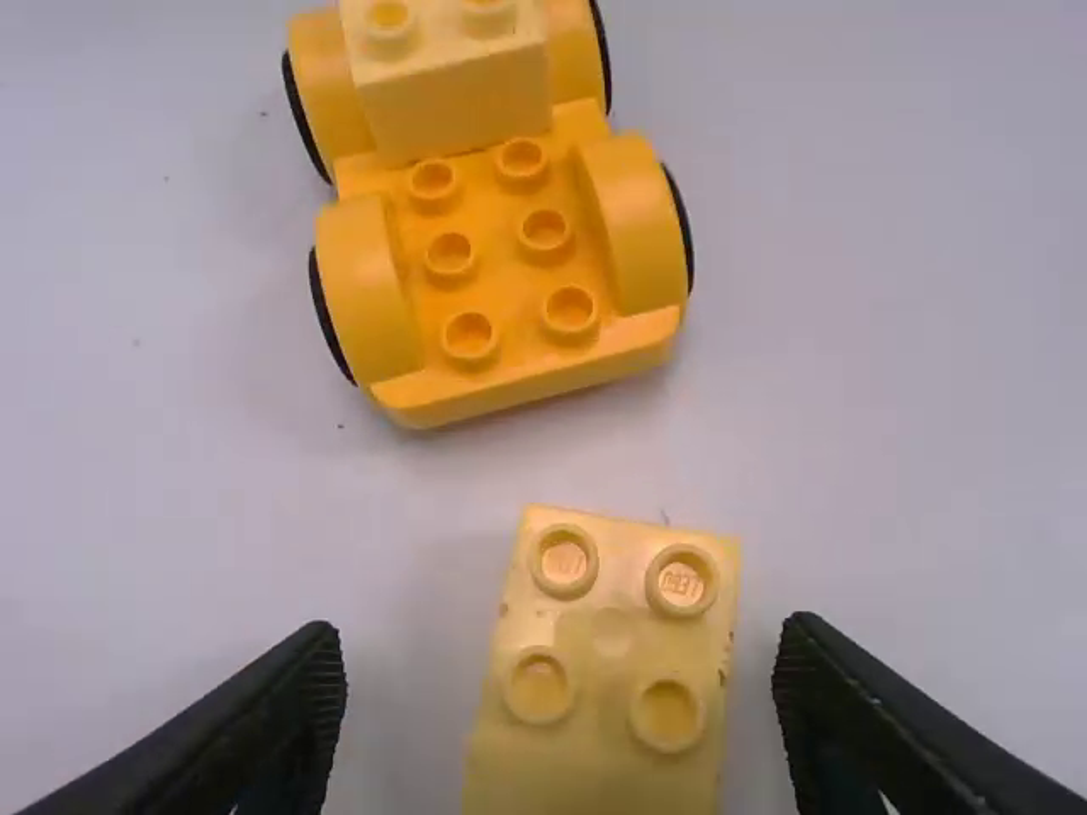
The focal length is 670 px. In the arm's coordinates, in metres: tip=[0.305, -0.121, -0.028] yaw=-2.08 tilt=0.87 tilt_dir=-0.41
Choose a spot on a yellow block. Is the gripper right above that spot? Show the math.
Yellow block: pixel (615, 637)
Spot straight below the gripper: (561, 654)
Offset right in the image ~ 0.008 m
Offset up in the image ~ 0.001 m
Image right, in the arm's axes = (cos(yaw), sin(yaw)) = (cos(-2.08), sin(-2.08)) = (-0.487, -0.873)
Image up, in the arm's axes = (-sin(yaw), cos(yaw)) = (0.873, -0.487)
Move = offset right * image right + offset up * image up = 0.008 * (-0.487, -0.873) + 0.001 * (0.873, -0.487) = (-0.003, -0.007) m
Target = tip + move = (0.305, -0.121) + (-0.003, -0.007) = (0.302, -0.128) m
Length of the move = sqrt((-0.003)**2 + (-0.007)**2) = 0.008 m
Lined up (within 0.02 m)? 0.008 < 0.02, so yes
